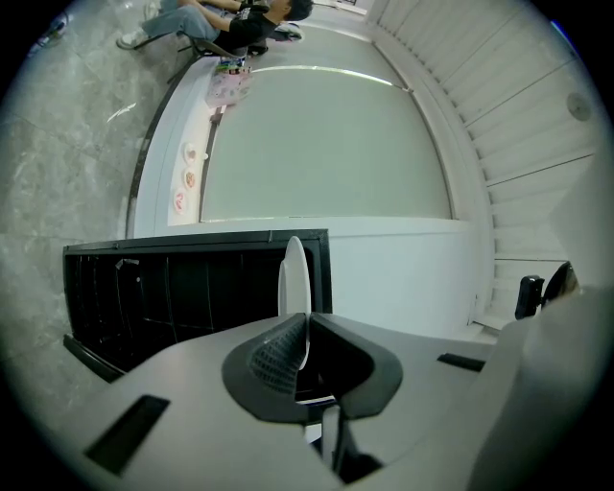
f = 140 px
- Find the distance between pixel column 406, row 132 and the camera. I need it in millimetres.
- 1138mm.
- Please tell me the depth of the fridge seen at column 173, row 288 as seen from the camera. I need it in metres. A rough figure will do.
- 0.49m.
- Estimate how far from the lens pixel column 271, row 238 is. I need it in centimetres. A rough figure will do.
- 27cm.
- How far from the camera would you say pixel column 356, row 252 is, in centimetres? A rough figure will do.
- 76cm.
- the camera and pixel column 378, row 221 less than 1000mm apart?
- Yes.
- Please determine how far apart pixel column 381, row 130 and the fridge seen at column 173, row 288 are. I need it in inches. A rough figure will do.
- 76in.
